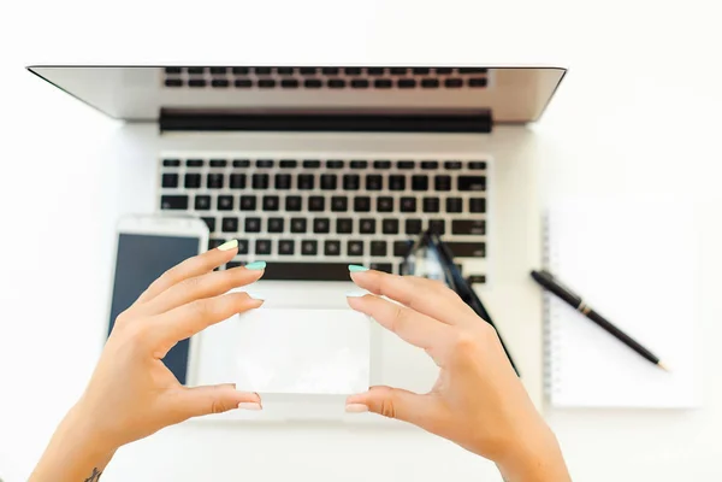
If you measured the laptop keyboard with a tape, what would you get along its longest side? Report lengths in mm. Format: JSON -> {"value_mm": 253}
Could you tell me the width of the spiral notebook? Report lengths in mm. Format: JSON -> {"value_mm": 158}
Judging by the image, how wide do you think the white smartphone seen at 151,263 is? Report lengths in mm. Format: JSON -> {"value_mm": 77}
What's the biggest dimension of the black pen seen at 592,315? Report lengths in mm. Format: JSON -> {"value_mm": 127}
